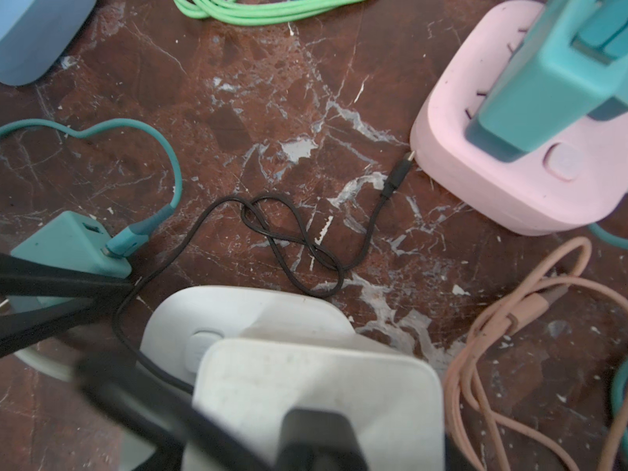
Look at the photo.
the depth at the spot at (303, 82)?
about 17.2 centimetres
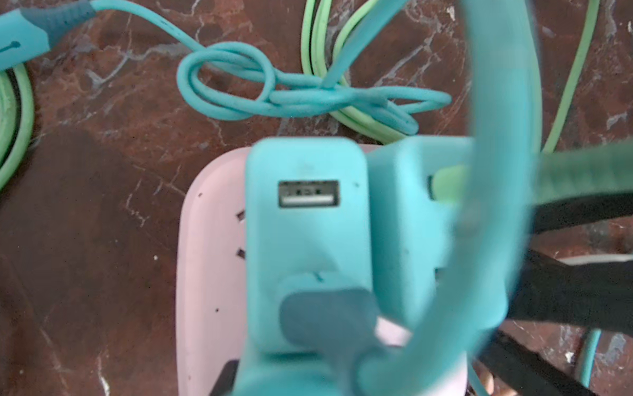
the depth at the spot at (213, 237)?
about 11.1 centimetres
